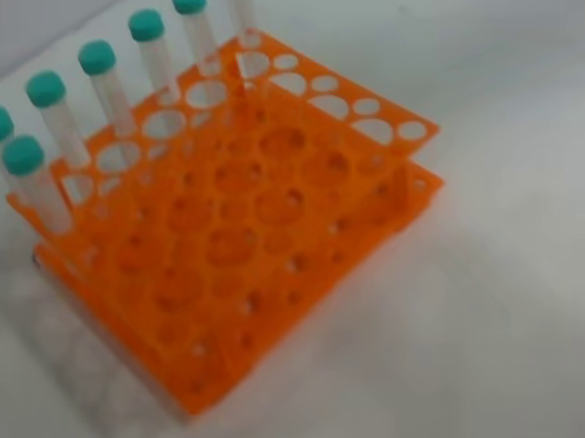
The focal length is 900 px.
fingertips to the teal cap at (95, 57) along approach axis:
0.343 metres
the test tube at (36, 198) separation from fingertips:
0.295 metres
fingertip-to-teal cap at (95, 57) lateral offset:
0.081 metres left
